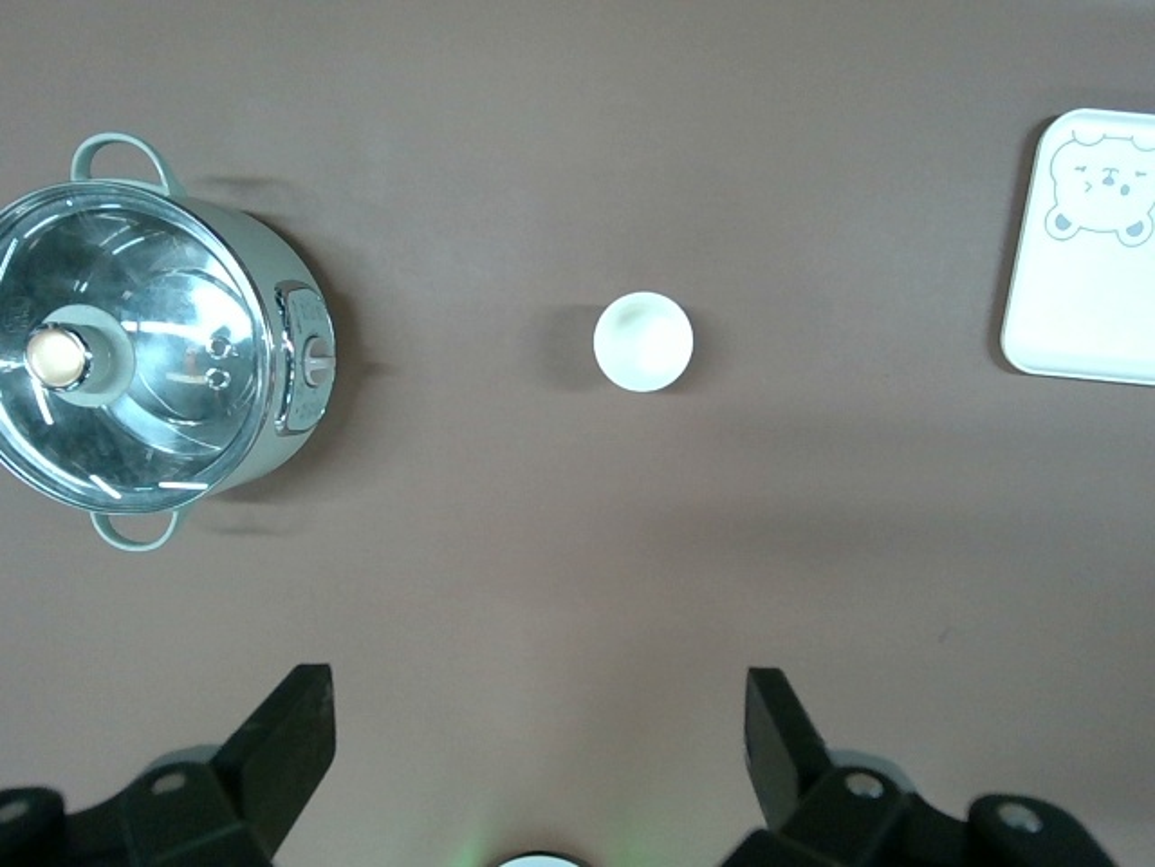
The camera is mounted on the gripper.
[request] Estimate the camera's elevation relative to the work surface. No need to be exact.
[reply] 64 centimeters
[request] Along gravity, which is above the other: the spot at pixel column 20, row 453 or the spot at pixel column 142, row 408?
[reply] the spot at pixel column 20, row 453
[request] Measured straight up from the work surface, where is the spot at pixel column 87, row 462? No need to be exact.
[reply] 11 centimeters
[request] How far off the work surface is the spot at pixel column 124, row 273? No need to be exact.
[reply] 8 centimeters
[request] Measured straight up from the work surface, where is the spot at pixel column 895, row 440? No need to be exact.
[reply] 0 centimeters
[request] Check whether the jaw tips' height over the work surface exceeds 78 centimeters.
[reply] no
